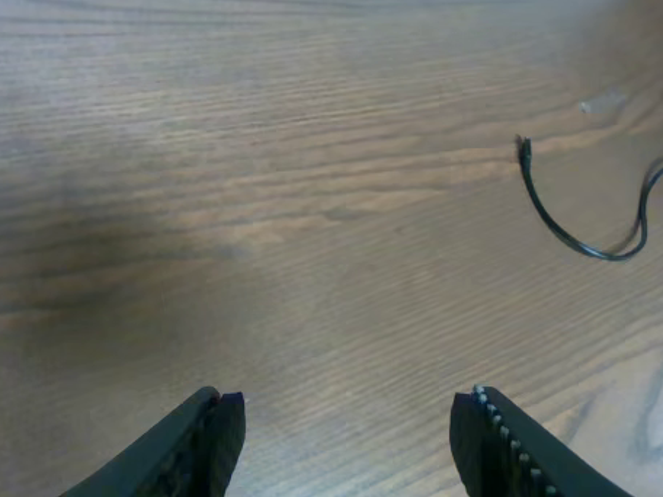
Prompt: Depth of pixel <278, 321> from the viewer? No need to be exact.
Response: Approximately 28cm.

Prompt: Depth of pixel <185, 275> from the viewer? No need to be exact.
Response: Approximately 28cm.

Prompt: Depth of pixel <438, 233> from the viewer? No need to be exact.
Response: Approximately 35cm.

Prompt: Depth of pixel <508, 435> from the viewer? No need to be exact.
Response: Approximately 8cm.

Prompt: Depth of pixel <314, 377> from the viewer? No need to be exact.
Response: Approximately 28cm.

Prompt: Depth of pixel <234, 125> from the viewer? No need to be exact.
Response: Approximately 34cm.

